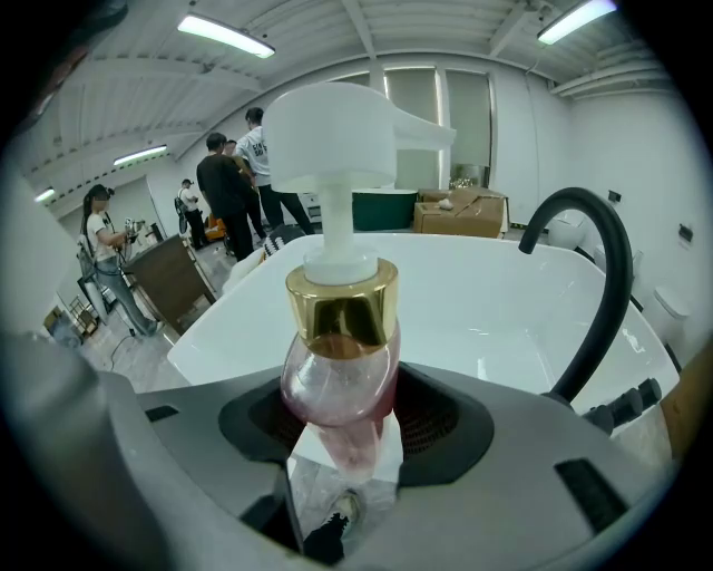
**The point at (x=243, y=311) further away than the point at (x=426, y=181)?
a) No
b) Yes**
a

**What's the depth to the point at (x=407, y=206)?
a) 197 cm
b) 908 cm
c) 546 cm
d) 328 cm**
a

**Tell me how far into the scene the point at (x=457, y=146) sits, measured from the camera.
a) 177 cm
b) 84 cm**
a

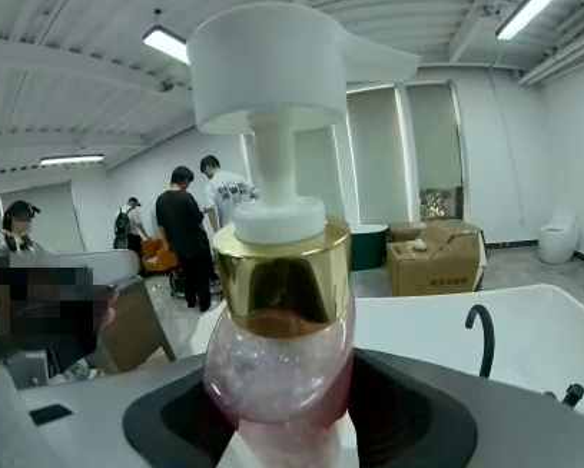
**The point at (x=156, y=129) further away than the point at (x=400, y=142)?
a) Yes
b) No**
a

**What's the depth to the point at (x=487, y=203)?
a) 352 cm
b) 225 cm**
b

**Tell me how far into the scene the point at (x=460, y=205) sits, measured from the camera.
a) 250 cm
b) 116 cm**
a

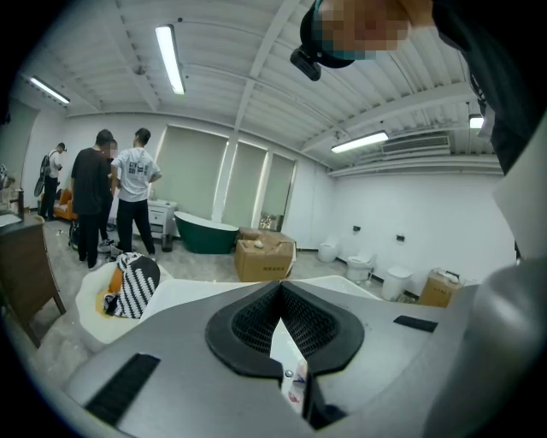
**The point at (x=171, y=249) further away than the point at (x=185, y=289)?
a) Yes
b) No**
a

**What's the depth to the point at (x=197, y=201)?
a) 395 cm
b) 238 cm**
b

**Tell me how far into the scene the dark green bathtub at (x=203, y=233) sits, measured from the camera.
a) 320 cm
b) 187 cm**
b

